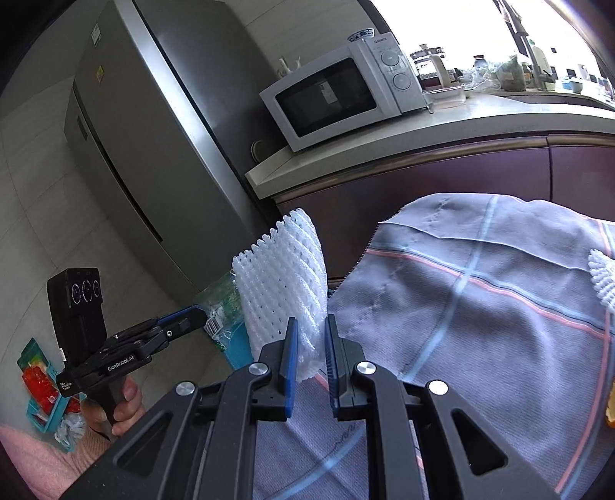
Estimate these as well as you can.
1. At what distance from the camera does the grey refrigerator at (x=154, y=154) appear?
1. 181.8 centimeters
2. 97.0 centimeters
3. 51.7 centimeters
3
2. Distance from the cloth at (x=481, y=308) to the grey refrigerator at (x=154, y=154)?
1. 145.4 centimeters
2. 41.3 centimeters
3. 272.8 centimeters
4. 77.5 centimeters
4
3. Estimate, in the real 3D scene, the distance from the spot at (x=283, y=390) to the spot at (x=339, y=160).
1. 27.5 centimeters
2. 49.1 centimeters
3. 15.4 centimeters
2
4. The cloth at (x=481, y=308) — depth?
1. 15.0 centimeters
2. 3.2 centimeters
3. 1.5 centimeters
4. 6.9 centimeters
1
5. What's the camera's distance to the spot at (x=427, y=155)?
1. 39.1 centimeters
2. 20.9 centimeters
1
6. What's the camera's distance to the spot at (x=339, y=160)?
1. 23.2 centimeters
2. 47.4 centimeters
2
